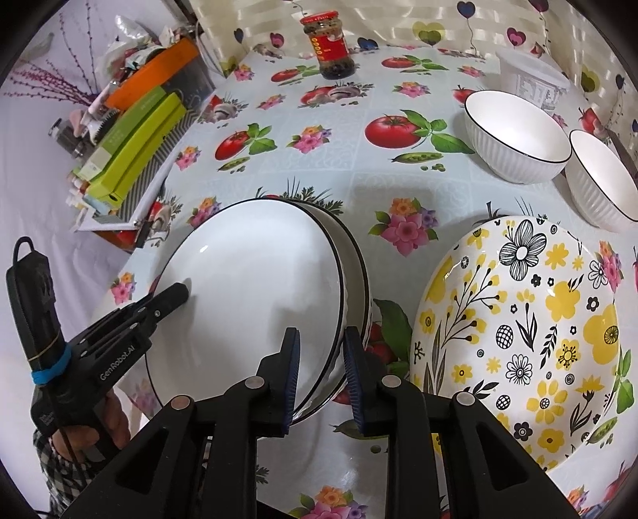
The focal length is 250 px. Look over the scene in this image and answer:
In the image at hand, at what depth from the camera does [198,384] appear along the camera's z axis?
157 mm

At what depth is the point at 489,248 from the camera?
0.445ft

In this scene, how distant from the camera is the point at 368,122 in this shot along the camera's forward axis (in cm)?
26.5

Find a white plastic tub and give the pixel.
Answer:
[534,84]

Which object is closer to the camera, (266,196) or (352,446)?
(352,446)

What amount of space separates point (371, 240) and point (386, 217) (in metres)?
0.027

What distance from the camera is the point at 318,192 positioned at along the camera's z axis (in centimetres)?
24.2

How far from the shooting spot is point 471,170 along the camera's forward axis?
0.653 feet

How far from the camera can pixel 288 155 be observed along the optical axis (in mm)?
281

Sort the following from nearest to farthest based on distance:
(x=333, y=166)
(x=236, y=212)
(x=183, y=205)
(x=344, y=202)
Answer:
(x=236, y=212) → (x=344, y=202) → (x=333, y=166) → (x=183, y=205)

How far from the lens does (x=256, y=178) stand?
11.13 inches

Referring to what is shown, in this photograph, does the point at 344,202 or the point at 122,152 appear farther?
the point at 122,152

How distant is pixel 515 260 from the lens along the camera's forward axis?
0.453 ft

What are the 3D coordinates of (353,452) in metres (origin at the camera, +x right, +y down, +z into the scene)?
(0.026, 0.134, 0.145)

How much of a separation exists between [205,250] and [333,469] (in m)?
0.205

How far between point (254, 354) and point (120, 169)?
1.520 feet

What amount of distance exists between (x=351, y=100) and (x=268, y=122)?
0.134 metres

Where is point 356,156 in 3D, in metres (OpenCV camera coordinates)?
(0.042, -0.126, 0.247)
